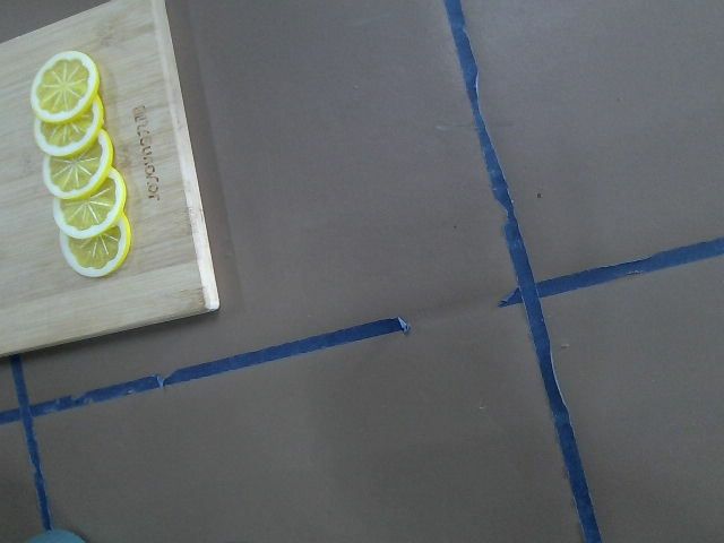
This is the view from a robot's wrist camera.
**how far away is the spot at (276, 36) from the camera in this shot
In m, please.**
0.373 metres

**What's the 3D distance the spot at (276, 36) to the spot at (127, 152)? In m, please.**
0.137 metres

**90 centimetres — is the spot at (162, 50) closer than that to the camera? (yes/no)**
Yes

